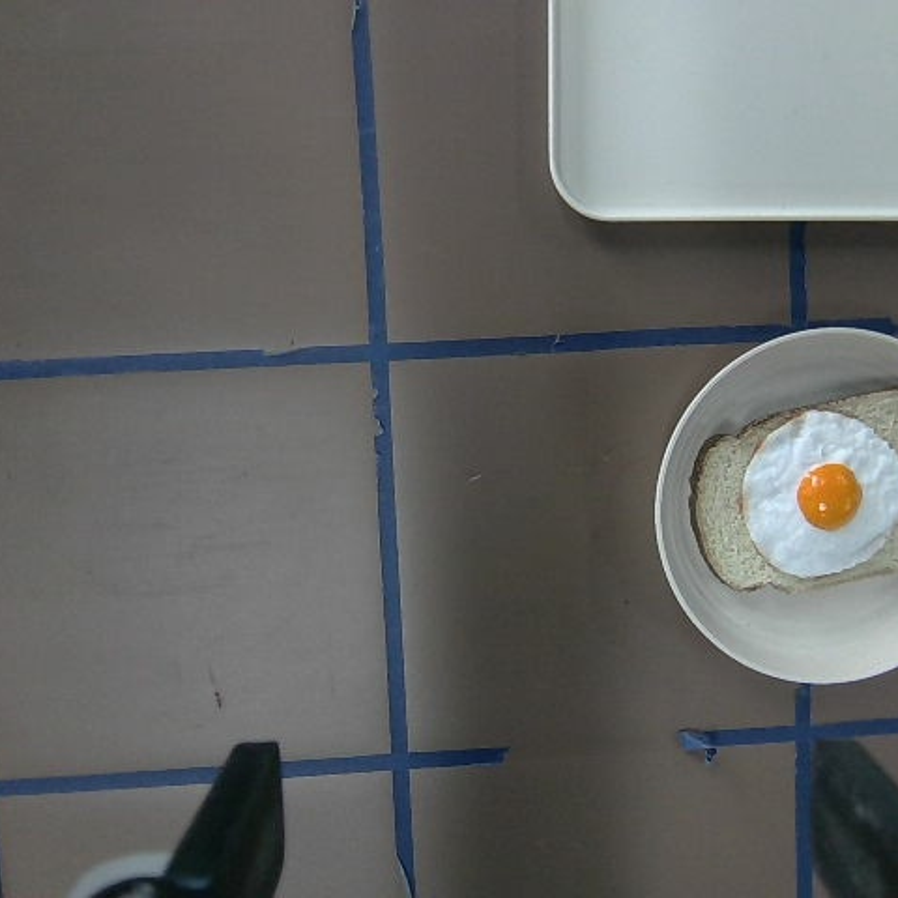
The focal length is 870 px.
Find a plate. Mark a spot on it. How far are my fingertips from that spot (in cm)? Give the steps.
Where the fingertips would meet: pixel (538, 763), depth ≈ 16.0 cm
Plate: pixel (850, 631), depth ≈ 50.4 cm
Forward = object depth - fingertip depth = 50.4 - 16.0 = 34.4 cm
Right of the fingertips ≈ 20.8 cm
Down from the fingertips ≈ 4.6 cm
Total distance = sqrt(forward^2 + right^2 + down^2) = sqrt(34.4^2 + 20.8^2 + 4.6^2) = 40.5 cm
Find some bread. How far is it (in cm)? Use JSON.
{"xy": [897, 416], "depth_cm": 48.4}
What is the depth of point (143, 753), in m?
0.50
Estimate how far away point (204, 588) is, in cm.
49.4
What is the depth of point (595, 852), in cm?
51.8
